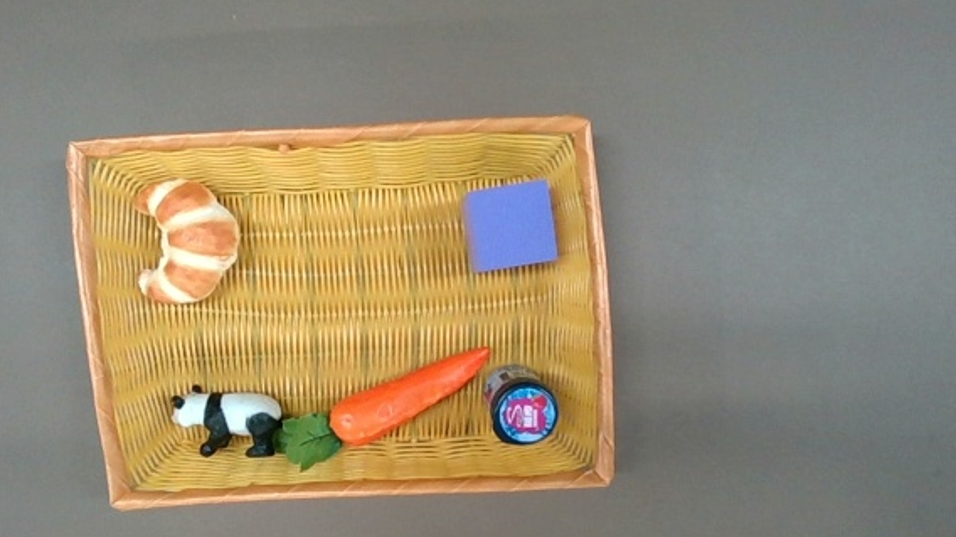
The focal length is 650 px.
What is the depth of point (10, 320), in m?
0.554
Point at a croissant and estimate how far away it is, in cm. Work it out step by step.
Pixel: (199, 228)
Edge pixels: (185, 180), (190, 301)
Size in pixels = √((190 − 185)² + (301 − 180)²) = 121 px
Physical size ≈ 9.4 cm
Depth = focal length × physical size ÷ size in pixels = 650 × 9.4 ÷ 121 = 50.5 cm
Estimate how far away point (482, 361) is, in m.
0.536
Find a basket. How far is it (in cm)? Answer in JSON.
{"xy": [352, 288], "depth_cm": 54.9}
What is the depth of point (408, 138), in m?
0.486
